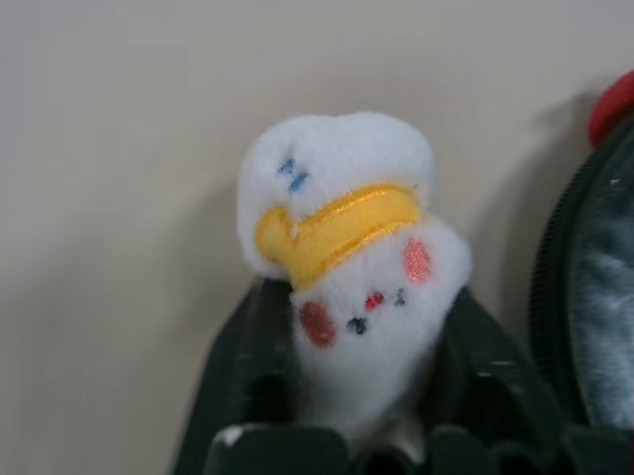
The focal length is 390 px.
> Looking at this photo, what's the depth of the surface at (566, 329), in inches?
Around 3.3 inches
> The surface at (333, 236) — depth, in inches?
Around 2.6 inches
> Has the surface at (450, 301) got more than 1 inch of space between it and the camera?
Yes
> I'd like to know the distance between the surface at (393, 177) and the surface at (450, 301). Give it in inches.
Around 1.0 inches
> Checking: how far is the surface at (293, 305) from my camera right now, in inches?
Around 2.7 inches
